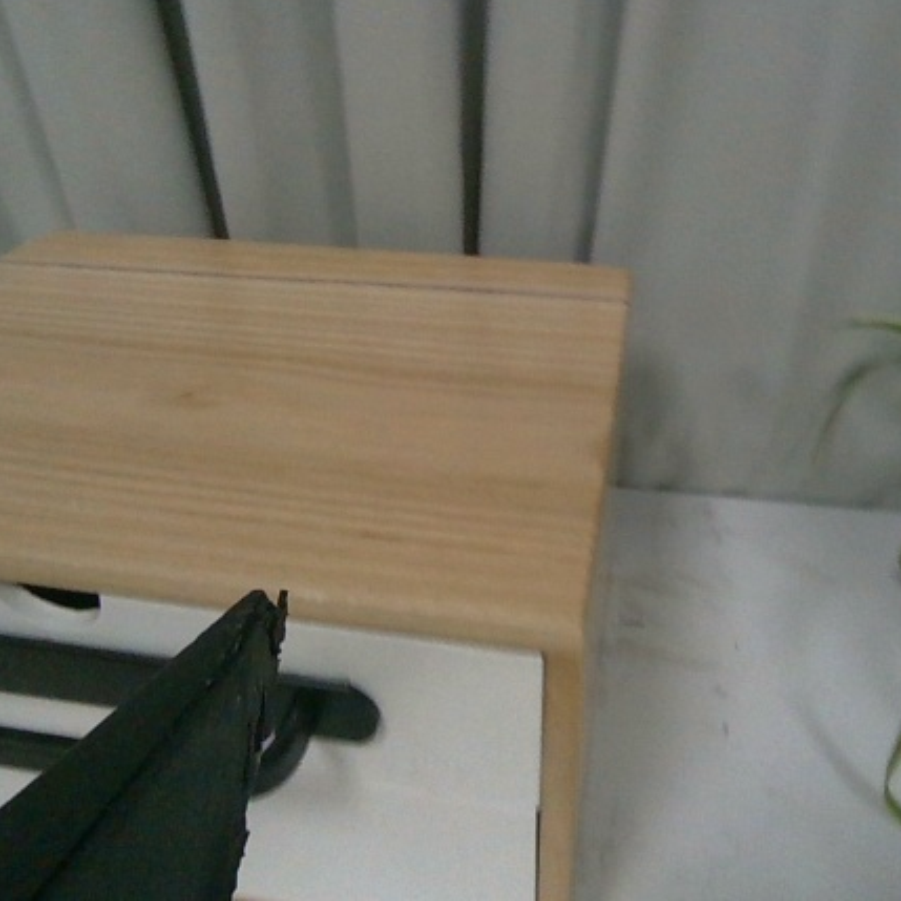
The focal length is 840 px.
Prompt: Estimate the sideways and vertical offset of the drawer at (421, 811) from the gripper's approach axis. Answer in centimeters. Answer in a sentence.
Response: The in-plane displacement from the gripper axis to the drawer at (421, 811) amounts to 4.3 centimeters to the left and 20.4 centimeters down.

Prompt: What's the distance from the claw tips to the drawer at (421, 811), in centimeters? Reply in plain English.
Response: Straight-line range from the fingertips to the drawer at (421, 811): 23.6 centimeters.

